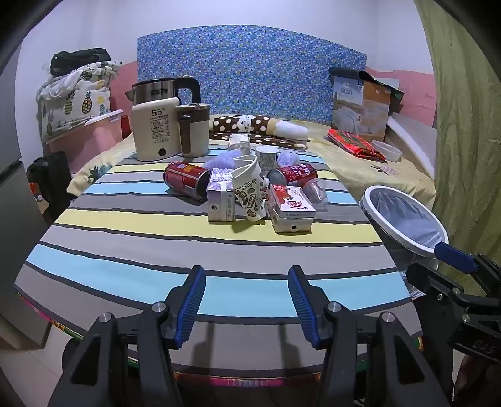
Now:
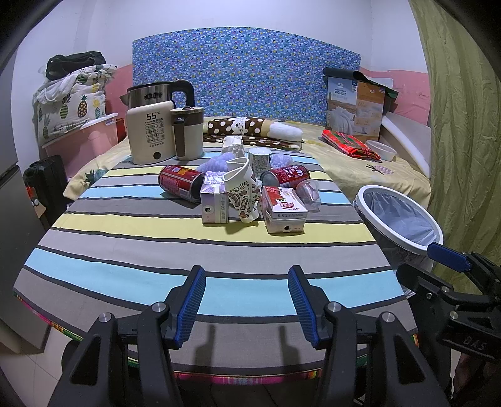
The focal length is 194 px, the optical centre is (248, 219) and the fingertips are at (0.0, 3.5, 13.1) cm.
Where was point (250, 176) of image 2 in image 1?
[258, 174]
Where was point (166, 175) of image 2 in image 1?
[171, 171]
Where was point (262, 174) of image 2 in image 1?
[269, 172]
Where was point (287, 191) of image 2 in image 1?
[294, 190]
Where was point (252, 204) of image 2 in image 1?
[260, 202]
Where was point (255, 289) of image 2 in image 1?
[260, 289]
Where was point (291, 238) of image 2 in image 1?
[298, 238]
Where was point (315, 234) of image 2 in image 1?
[323, 234]
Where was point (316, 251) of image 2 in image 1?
[323, 252]
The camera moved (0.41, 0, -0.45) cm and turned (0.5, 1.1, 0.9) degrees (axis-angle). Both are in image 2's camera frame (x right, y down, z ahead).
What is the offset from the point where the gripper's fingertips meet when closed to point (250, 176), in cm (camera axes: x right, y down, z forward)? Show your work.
In image 1: (258, 174)
Lens distortion: small
Without the rotation = (258, 174) rotated by (-0.5, -1.1, -0.9) degrees = (254, 176)
Parallax in x = 254 - 250 = 4 px, too small to triangulate
Depth by eye ≈ 24.0 cm
Right of the camera = (x - centre x) × depth / focal length = (250 - 248) × 24.0 / 194 = 0.2 cm
Down from the camera = (y - centre y) × depth / focal length = (176 - 219) × 24.0 / 194 = -5.3 cm
From the fingertips = (right, down, depth) - fingertips = (0.2, -5.3, 24.0) - (0.0, 3.5, 13.1) = (0.2, -8.8, 10.9) cm
Is that point where the fingertips would close? no
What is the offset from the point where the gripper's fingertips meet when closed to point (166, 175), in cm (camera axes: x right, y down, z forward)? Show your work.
In image 1: (171, 171)
Lens distortion: small
Without the rotation = (171, 171) rotated by (-0.5, -1.1, -0.9) degrees = (166, 174)
Parallax in y = 174 - 175 = -1 px, too small to triangulate
Depth by eye ≈ 30.0 cm
Right of the camera ≈ -14.0 cm
Down from the camera ≈ -7.5 cm
From the fingertips = (right, down, depth) - fingertips = (-14.0, -7.5, 30.0) - (0.0, 3.5, 13.1) = (-14.0, -11.0, 16.9) cm
Is that point where the fingertips would close? no
